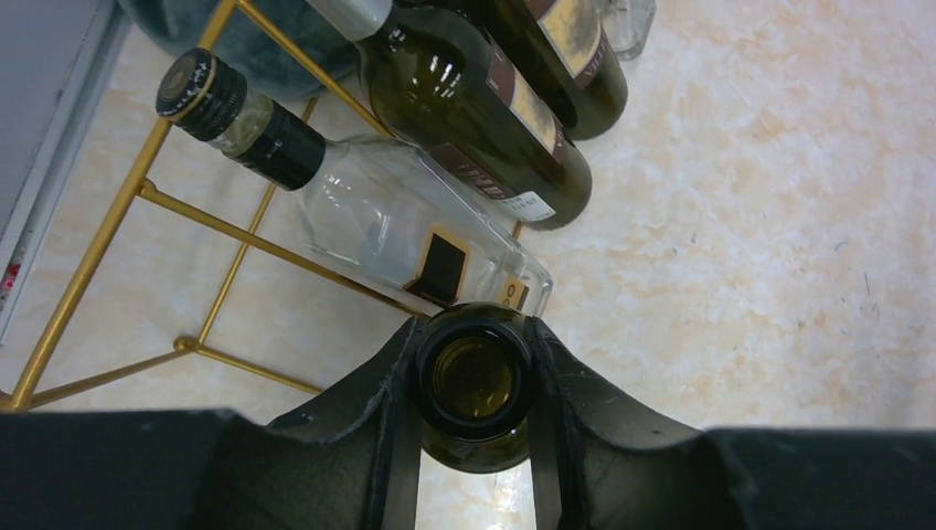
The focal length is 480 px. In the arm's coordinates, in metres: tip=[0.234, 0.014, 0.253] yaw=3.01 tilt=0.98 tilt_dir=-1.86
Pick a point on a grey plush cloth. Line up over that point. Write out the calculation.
Grey plush cloth: pixel (332, 52)
Where the gripper would land: (475, 326)
Gap right in the picture ≈ -0.060 m
Gap up in the picture ≈ 0.191 m
Picture right, in the arm's axes = (cos(yaw), sin(yaw)) = (cos(3.01), sin(3.01)) = (-0.991, 0.131)
Picture up, in the arm's axes = (-sin(yaw), cos(yaw)) = (-0.131, -0.991)
Move = gap right * picture right + gap up * picture up = -0.060 * (-0.991, 0.131) + 0.191 * (-0.131, -0.991) = (0.034, -0.197) m
New position = tip + move = (0.234, 0.014) + (0.034, -0.197) = (0.268, -0.183) m
Distance to move = sqrt(0.034^2 + (-0.197)^2) = 0.200 m
Lined up before moving (within 0.02 m)? 0.200 >= 0.02, so no
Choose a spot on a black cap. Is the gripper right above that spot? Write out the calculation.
Black cap: pixel (203, 87)
Where the gripper would land: (475, 326)
Gap right in the picture ≈ -0.087 m
Gap up in the picture ≈ 0.077 m
Picture right, in the arm's axes = (cos(yaw), sin(yaw)) = (cos(3.01), sin(3.01)) = (-0.991, 0.131)
Picture up, in the arm's axes = (-sin(yaw), cos(yaw)) = (-0.131, -0.991)
Move = gap right * picture right + gap up * picture up = -0.087 * (-0.991, 0.131) + 0.077 * (-0.131, -0.991) = (0.076, -0.088) m
New position = tip + move = (0.234, 0.014) + (0.076, -0.088) = (0.310, -0.074) m
Distance to move = sqrt(0.076^2 + (-0.088)^2) = 0.116 m
Lined up (within 0.02 m)? 0.116 >= 0.02, so no
